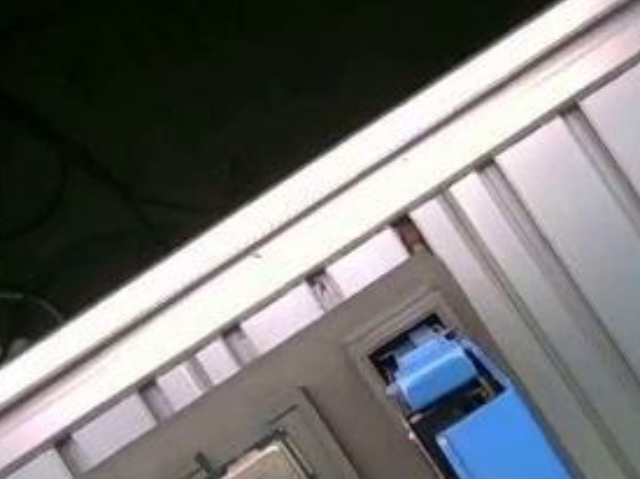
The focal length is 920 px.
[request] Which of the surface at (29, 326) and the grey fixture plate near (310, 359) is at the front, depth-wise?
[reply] The grey fixture plate near (310, 359).
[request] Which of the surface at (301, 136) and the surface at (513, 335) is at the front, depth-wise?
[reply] The surface at (513, 335).
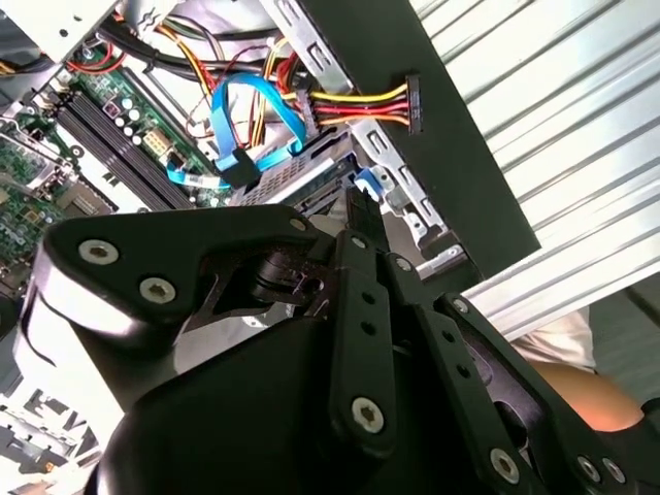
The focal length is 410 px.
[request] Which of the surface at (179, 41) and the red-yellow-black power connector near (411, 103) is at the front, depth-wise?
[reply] The red-yellow-black power connector near (411, 103).
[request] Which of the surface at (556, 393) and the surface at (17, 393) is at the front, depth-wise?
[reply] The surface at (556, 393).
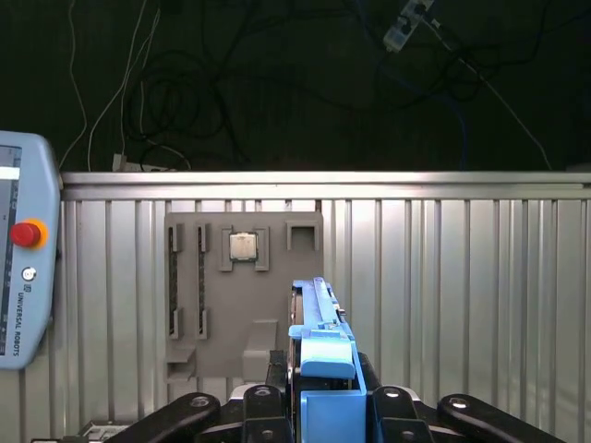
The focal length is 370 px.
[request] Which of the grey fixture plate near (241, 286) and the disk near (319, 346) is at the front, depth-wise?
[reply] The disk.
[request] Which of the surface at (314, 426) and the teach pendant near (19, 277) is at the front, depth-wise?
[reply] The surface at (314, 426).
